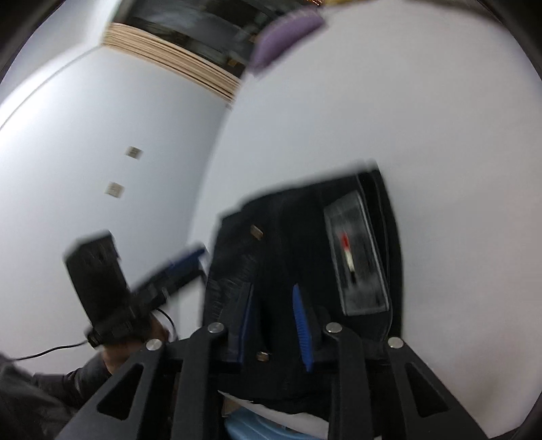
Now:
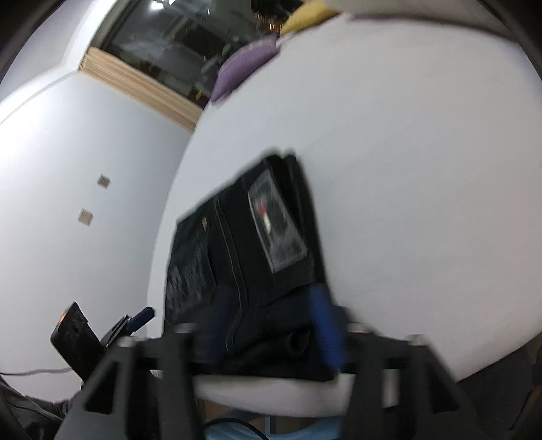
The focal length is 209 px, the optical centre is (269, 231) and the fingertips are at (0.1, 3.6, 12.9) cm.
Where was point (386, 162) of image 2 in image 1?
[496, 213]
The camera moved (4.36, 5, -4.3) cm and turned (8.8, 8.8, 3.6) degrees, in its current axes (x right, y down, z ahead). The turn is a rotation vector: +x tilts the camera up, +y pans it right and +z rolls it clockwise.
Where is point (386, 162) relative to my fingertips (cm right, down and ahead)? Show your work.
In image 1: (496, 213)
Lens distortion: significant, but it mostly cancels in the depth
Corrected for the turn = (496, 213) rotated by (-8.8, -8.8, -3.6) degrees = (434, 234)
Parallax in y = 234 − 162 = 72 px
Pixels from centre = 234 − 231 = 3 px
Depth = (focal length × move down − pixels from centre × move ahead) / parallax = (209 × 5 − 3 × (-4.3)) / 72 = (1045 − (-12.9)) / 72 = 1057.9 / 72 = 14.7 cm
Right of the camera ≈ 9.7 cm
Down from the camera ≈ -5.7 cm
Offset = (right, down, depth) − fingertips = (9.7, -5.7, 14.7) − (0.1, 3.6, 12.9) = (9.6, -9.3, 1.8) cm
Is that point where the fingertips would close? no
